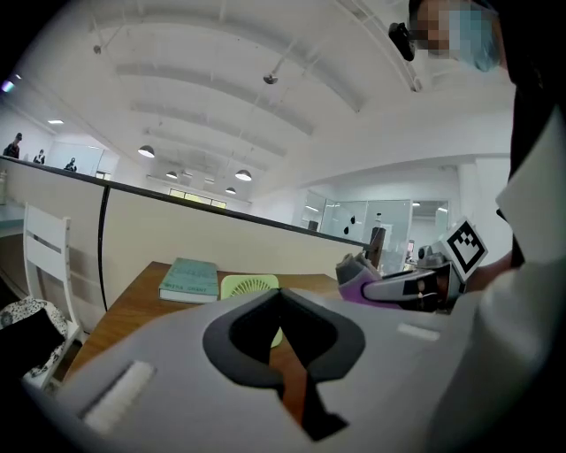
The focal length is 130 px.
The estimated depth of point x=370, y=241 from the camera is 1.60 m.
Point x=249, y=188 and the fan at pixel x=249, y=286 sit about 6.03 m from each other.
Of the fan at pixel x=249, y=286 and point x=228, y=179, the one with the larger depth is point x=228, y=179.
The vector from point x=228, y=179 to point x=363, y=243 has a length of 5.65 m.
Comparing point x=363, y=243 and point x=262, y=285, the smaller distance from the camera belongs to point x=262, y=285.
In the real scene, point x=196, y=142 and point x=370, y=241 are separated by 5.45 m, point to point.
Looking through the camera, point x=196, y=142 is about 3.65 m away.
